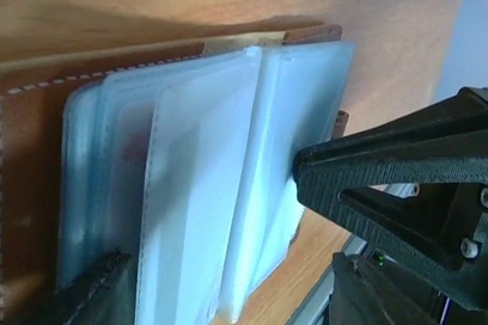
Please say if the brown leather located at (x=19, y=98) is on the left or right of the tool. Looks like left.
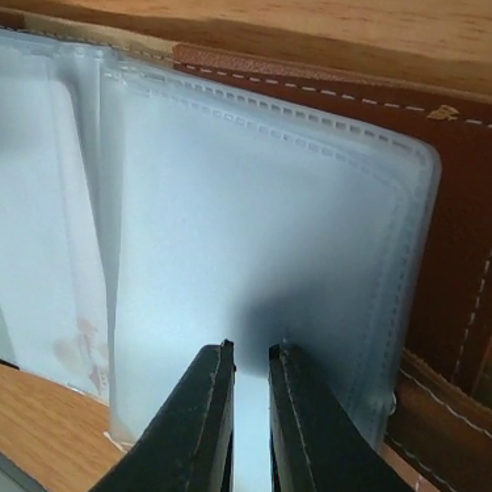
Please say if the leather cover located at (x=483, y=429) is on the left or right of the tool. Looks like right.
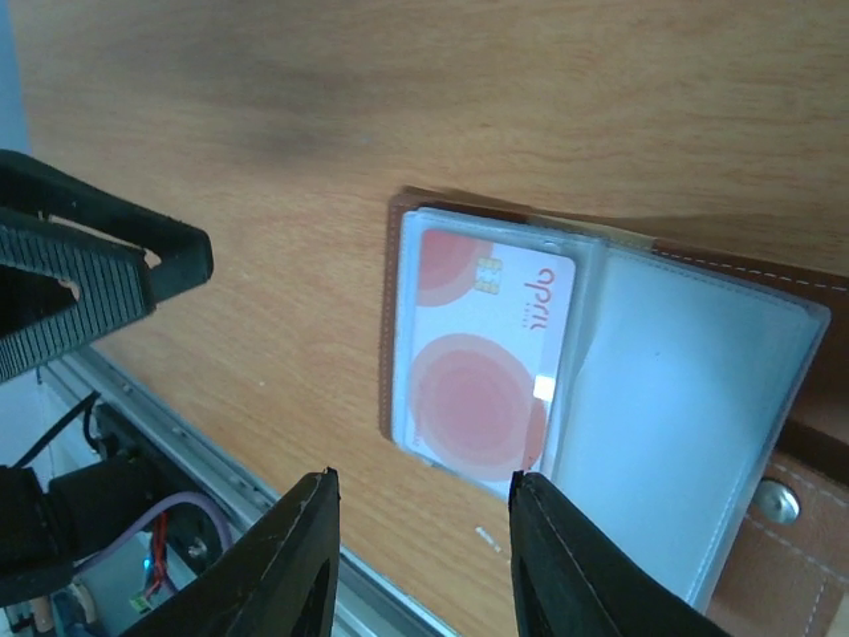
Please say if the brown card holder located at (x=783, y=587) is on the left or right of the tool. Looks like right.
